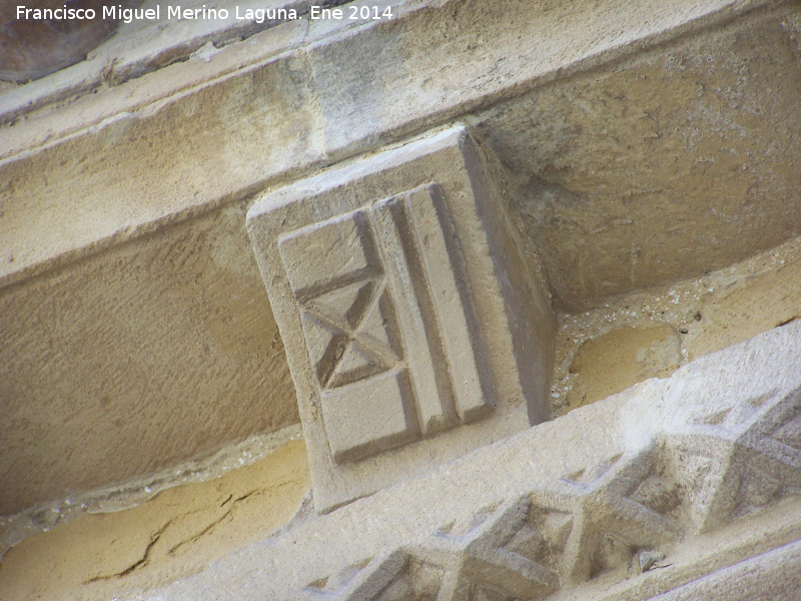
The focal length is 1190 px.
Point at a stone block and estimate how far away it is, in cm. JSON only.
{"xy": [404, 311], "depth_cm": 105.8}
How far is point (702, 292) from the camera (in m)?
1.128
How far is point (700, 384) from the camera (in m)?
0.936
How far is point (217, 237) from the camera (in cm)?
116.7
